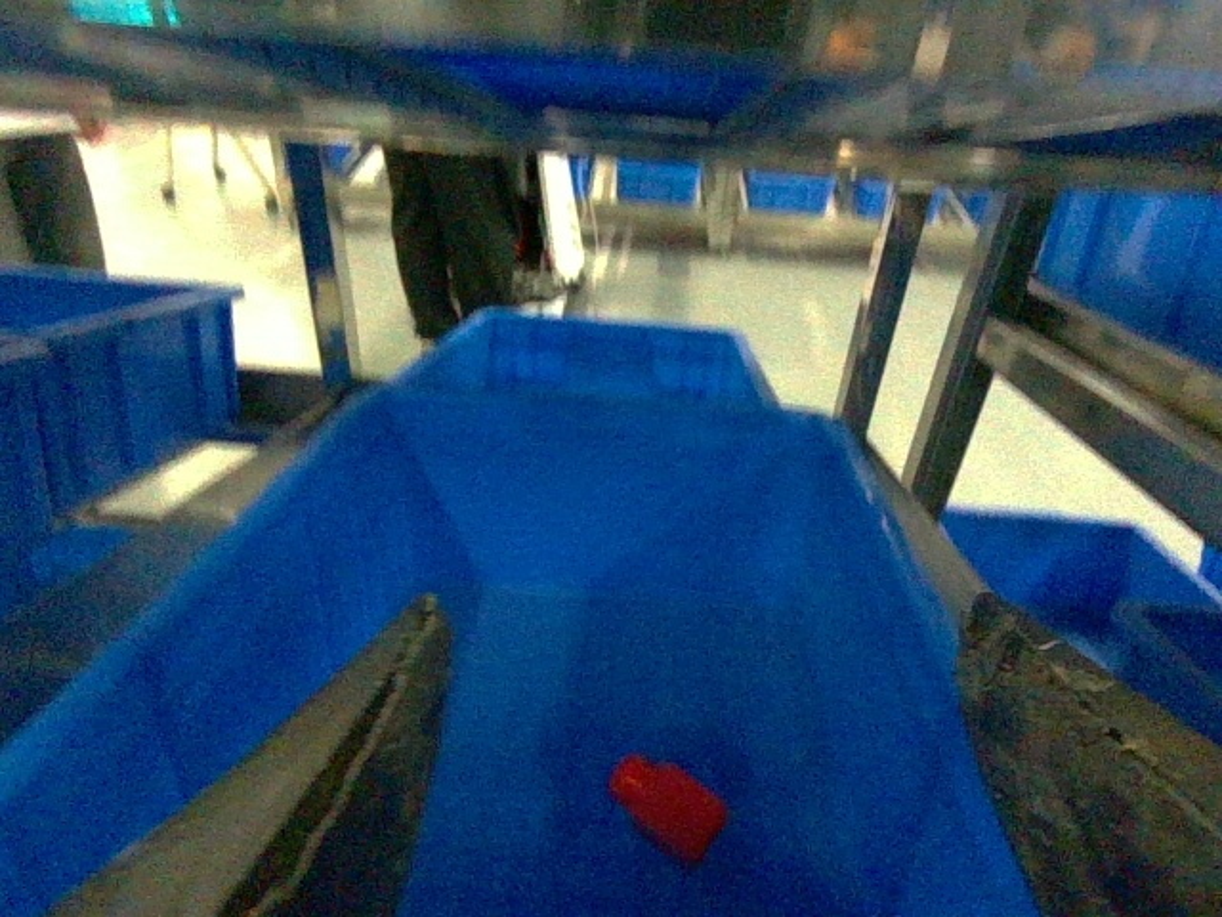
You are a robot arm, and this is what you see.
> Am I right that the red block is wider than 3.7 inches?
No
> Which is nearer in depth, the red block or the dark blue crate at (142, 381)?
red block
